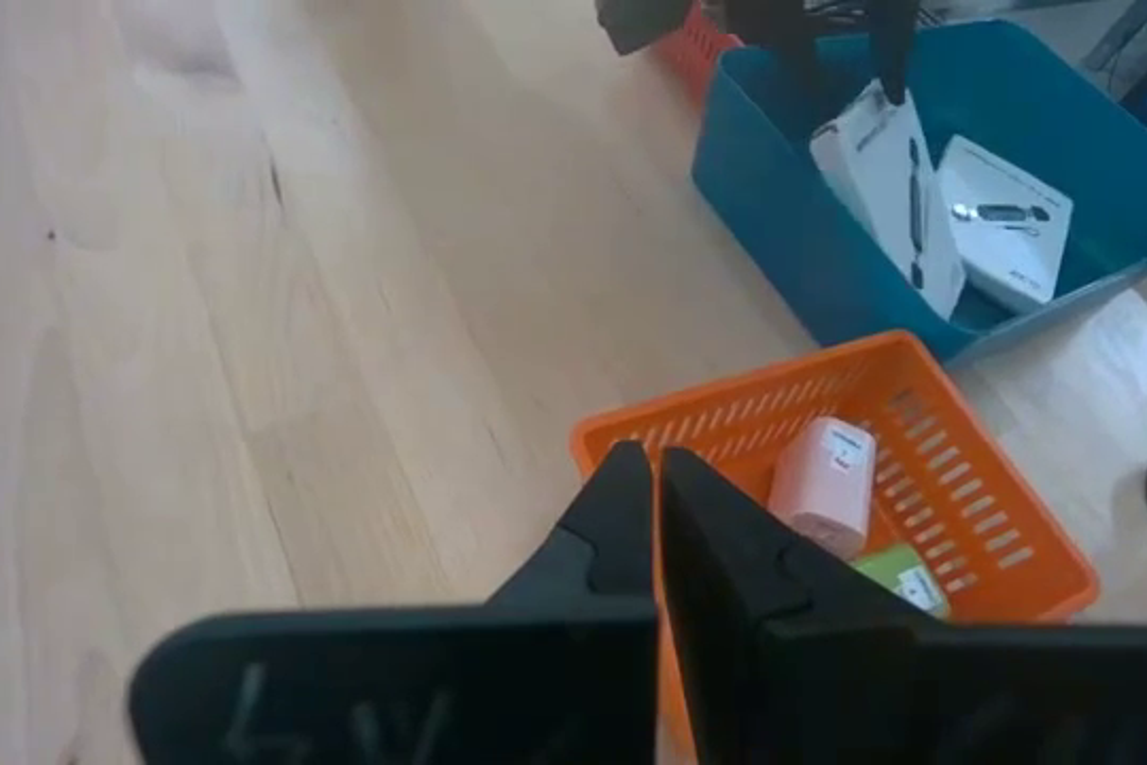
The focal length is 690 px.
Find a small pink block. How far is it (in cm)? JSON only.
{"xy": [823, 474], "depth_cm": 24.2}
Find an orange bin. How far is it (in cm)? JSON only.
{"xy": [961, 508], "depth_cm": 26.3}
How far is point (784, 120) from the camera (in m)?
0.408
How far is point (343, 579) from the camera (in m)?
0.228
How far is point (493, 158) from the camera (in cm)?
35.9
